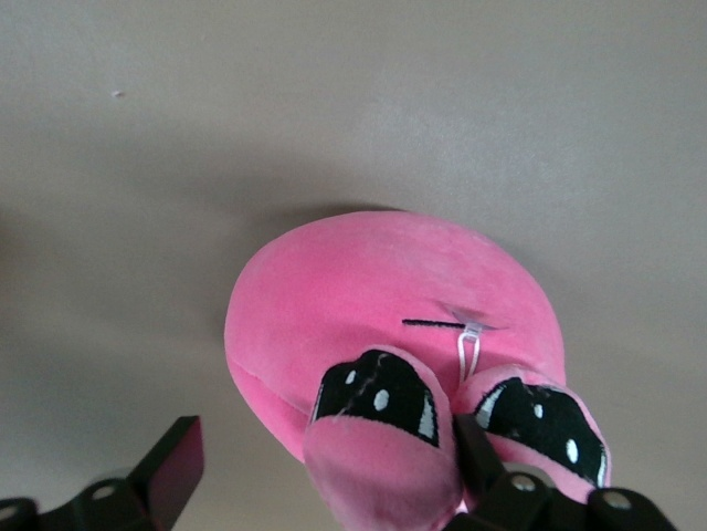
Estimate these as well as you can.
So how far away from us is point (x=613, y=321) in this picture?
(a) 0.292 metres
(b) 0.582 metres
a
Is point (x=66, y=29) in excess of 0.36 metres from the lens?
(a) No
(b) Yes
a
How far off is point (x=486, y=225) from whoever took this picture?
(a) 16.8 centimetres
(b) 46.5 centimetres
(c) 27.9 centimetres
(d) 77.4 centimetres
c
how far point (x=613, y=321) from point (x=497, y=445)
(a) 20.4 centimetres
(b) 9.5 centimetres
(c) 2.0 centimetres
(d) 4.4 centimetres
a
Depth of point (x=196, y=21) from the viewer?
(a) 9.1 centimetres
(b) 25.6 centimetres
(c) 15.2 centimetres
b
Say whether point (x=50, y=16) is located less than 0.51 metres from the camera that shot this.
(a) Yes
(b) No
a
